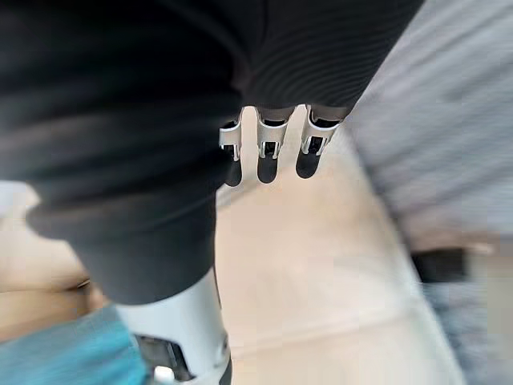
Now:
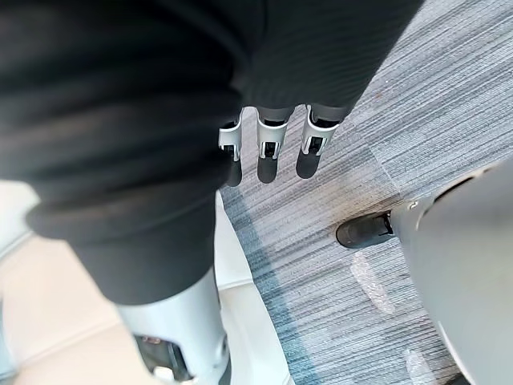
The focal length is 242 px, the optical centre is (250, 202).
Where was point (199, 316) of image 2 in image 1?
on the gripper
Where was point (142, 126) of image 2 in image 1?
on the gripper
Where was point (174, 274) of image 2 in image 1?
on the gripper
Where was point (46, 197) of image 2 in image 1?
on the gripper
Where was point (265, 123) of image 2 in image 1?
on the gripper
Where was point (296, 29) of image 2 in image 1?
on the gripper
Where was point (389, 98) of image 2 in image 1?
out of view
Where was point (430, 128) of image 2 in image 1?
out of view
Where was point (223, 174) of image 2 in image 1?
on the gripper
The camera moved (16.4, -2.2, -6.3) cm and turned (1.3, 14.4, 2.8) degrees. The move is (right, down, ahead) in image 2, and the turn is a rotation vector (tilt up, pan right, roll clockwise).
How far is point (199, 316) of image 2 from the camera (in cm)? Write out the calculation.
In image 1: it moves with the camera, so can't triangulate
Depth by eye ≈ 7.1 cm
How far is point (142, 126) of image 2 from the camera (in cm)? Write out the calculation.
In image 1: it moves with the camera, so can't triangulate
Depth by eye ≈ 4.6 cm
